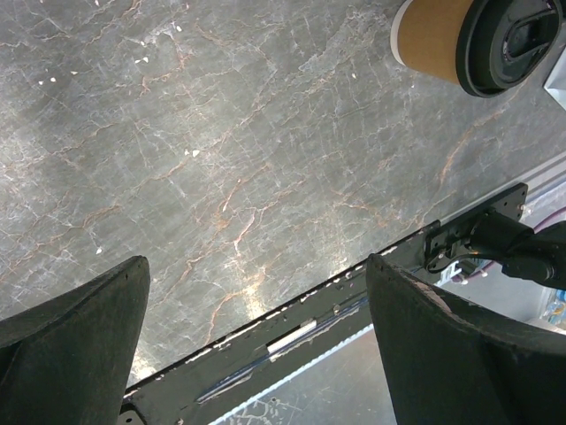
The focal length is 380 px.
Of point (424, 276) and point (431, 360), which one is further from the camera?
point (424, 276)

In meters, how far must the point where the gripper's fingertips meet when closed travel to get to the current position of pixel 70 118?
0.185

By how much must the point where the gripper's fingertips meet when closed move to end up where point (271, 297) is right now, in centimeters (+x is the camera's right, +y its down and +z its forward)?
(-0.2, 7.6, 27.6)

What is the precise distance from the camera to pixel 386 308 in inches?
4.89

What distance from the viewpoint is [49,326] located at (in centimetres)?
7.8

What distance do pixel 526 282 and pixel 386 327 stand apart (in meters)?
0.780

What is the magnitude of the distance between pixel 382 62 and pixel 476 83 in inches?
3.68

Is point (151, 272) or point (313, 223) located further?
point (313, 223)

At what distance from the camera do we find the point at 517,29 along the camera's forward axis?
0.936 ft

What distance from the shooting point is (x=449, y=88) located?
1.397 feet

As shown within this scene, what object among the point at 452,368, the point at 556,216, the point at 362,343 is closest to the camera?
the point at 452,368

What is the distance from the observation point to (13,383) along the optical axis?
0.210 ft

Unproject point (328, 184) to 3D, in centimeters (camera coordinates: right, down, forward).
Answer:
(4.6, -2.8, 39.5)

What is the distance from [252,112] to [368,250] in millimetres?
242

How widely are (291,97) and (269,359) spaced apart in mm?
307

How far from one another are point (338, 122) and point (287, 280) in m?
0.177

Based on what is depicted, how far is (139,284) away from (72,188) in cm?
17.5

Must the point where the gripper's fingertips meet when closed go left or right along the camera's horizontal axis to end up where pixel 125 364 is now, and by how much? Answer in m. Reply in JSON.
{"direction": "left", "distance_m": 0.039}

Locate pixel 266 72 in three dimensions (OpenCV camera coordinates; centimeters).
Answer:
(-1.4, -11.3, 30.8)

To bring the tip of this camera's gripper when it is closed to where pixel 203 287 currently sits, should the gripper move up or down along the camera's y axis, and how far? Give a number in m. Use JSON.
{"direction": "down", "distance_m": 0.054}

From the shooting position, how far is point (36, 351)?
0.071m

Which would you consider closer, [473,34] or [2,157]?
[2,157]

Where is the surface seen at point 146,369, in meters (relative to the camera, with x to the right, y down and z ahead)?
(-0.138, 0.159, 0.377)

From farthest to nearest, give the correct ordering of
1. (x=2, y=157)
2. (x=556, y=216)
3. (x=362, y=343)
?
1. (x=556, y=216)
2. (x=362, y=343)
3. (x=2, y=157)

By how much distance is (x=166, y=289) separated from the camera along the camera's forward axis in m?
0.348

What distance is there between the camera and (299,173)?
36.9 centimetres

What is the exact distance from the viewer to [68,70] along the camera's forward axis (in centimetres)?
23.7
